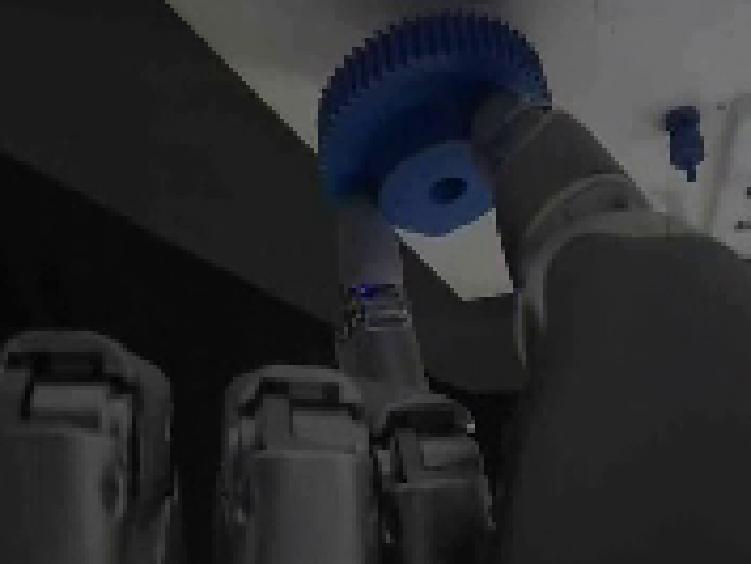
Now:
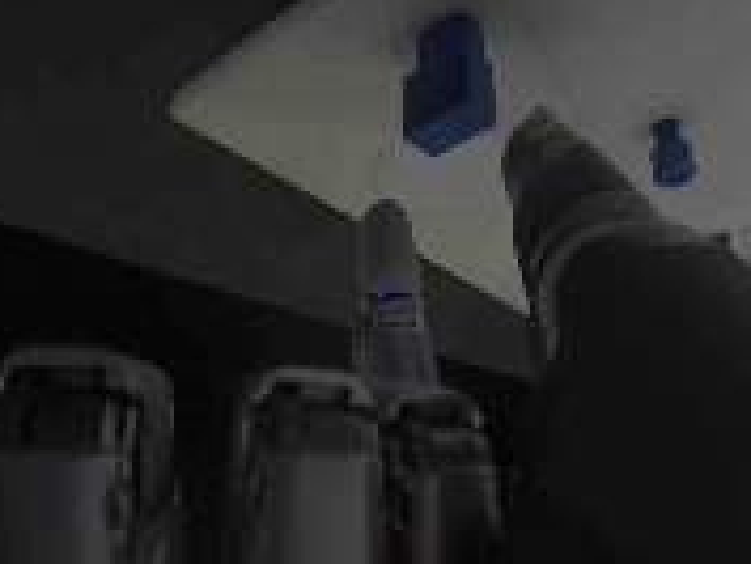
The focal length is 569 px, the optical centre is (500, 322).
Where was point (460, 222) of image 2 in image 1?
out of view
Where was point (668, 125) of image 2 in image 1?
out of view
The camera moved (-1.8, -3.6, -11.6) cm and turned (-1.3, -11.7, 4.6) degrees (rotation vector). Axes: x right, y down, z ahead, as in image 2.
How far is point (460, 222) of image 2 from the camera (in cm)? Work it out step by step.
Same point in image 1: out of view, so can't triangulate
Depth by eye ≈ 25.3 cm
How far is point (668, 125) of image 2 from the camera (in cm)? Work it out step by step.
Same point in image 1: out of view, so can't triangulate
Depth by eye ≈ 16.5 cm
